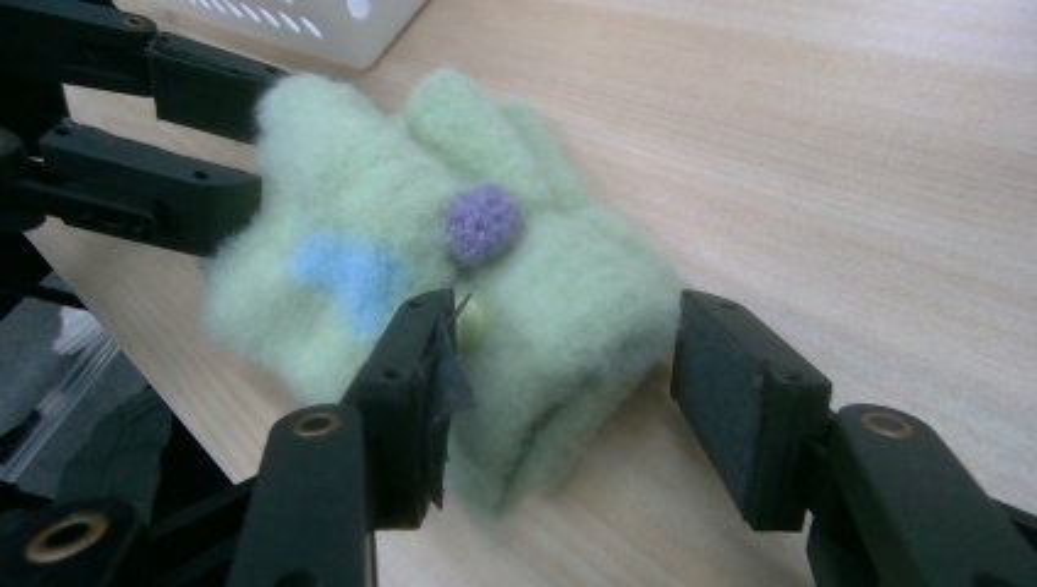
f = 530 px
Question: narrower than 2.9 cm, the purple pompom? Yes or no?
Answer: Yes

